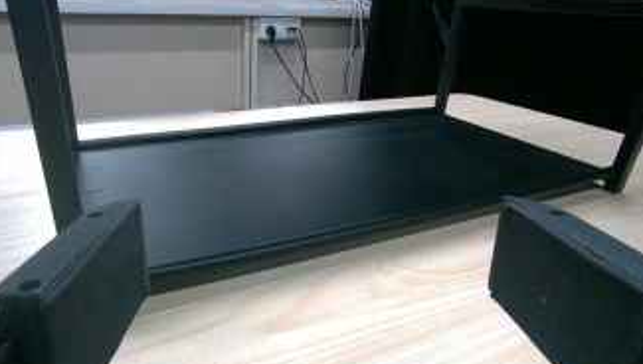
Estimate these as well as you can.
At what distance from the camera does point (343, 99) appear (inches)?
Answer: Looks like 72.9 in.
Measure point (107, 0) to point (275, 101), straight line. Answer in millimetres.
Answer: Straight line: 674 mm.
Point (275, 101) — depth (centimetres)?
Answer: 167.4 cm, roughly.
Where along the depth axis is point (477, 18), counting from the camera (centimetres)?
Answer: Roughly 127.9 cm from the viewpoint.
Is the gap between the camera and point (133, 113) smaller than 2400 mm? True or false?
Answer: true
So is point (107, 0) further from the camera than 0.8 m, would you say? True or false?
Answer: true
